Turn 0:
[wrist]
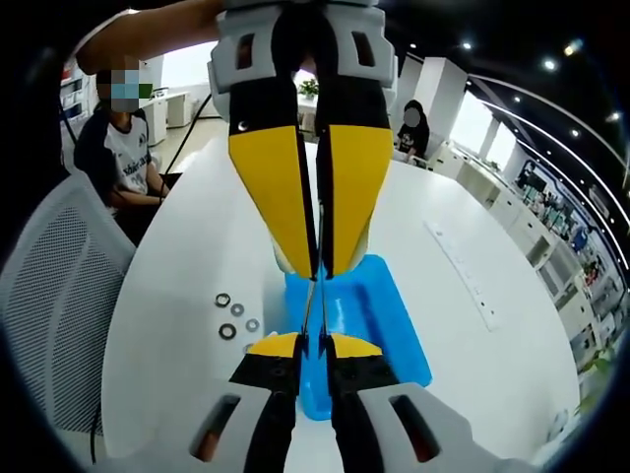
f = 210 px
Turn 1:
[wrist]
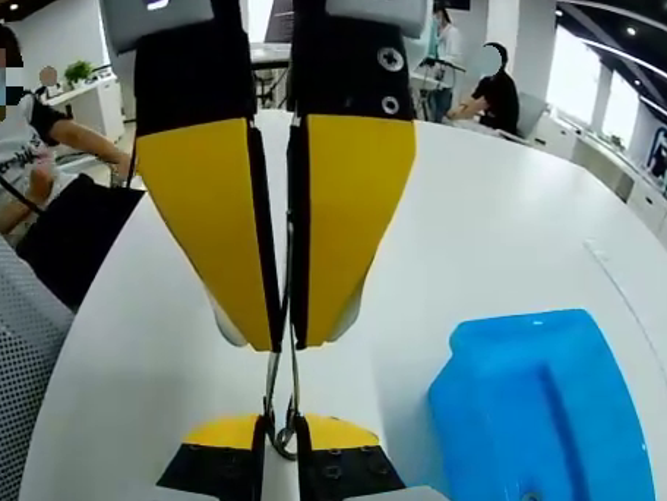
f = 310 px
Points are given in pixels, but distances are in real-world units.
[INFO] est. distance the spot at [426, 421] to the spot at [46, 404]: 22.2 cm
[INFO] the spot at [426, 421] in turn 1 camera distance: 14.4 cm
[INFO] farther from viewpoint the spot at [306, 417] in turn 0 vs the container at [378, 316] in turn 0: The container at [378, 316] in turn 0
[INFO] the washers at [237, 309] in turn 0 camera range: 21.4 cm
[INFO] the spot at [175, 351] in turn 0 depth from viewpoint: 15.6 cm
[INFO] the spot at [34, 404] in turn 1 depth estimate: 11.1 cm
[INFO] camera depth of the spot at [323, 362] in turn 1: 16.7 cm
